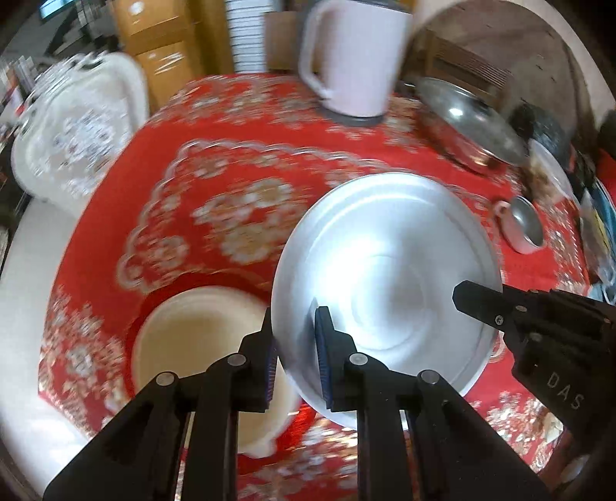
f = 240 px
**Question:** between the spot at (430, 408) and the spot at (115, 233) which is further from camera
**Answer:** That would be the spot at (115, 233).

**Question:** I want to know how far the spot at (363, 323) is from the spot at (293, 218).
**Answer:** About 18.4 centimeters.

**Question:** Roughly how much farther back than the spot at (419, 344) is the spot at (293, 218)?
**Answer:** Roughly 16.2 centimeters.

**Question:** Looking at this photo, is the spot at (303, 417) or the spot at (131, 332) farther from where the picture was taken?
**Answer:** The more distant is the spot at (131, 332).

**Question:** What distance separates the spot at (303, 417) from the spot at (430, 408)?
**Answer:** It comes to 14.7 centimeters.

